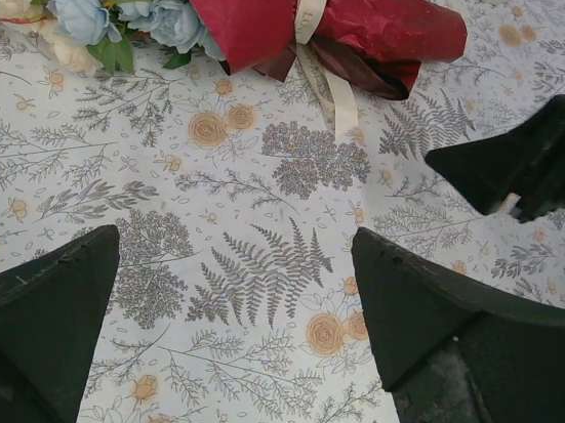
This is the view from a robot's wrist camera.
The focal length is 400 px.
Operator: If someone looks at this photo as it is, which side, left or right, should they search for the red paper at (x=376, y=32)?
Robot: Right.
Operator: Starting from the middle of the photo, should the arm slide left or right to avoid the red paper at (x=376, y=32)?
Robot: Left.
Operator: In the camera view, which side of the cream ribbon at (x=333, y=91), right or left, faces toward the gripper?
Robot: Left.
